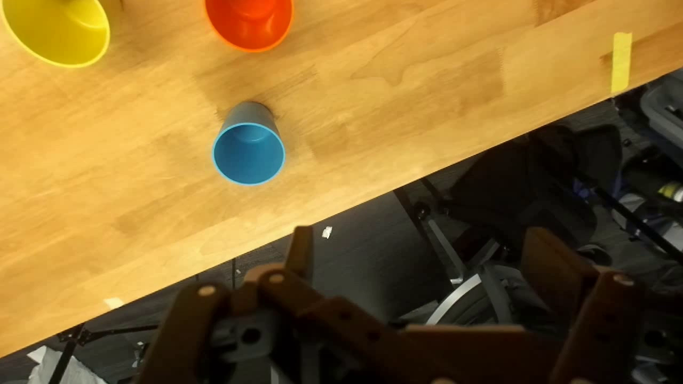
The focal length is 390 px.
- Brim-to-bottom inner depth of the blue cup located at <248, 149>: 81 millimeters
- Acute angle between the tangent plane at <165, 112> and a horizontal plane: 0 deg
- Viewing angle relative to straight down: 37 deg
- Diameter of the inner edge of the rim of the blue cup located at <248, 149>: 73 millimeters
